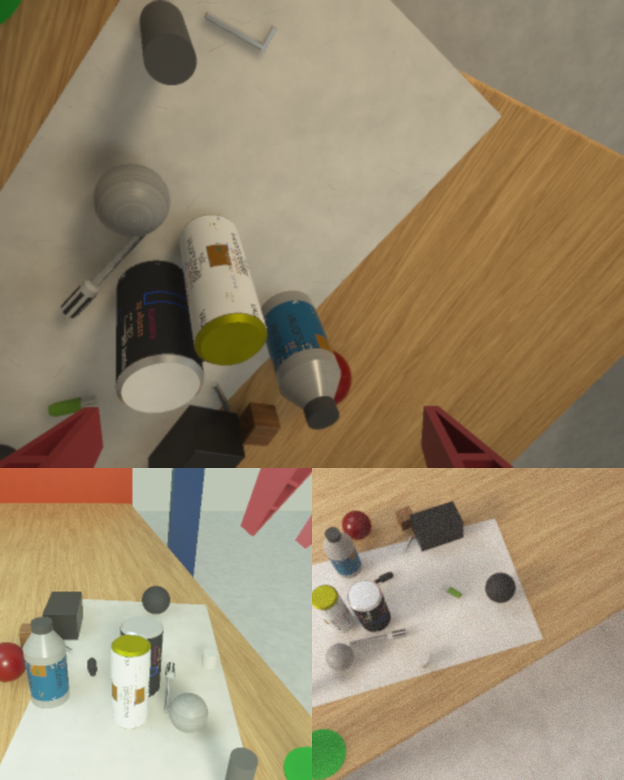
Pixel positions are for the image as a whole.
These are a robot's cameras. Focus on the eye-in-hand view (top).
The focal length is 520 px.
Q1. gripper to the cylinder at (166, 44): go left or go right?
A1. Left.

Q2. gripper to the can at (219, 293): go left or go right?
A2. Left.

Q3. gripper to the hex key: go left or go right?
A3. Left.

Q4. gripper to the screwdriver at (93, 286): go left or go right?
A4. Left.

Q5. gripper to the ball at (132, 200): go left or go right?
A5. Left.

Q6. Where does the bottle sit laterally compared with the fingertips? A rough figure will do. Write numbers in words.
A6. One centimetre right.

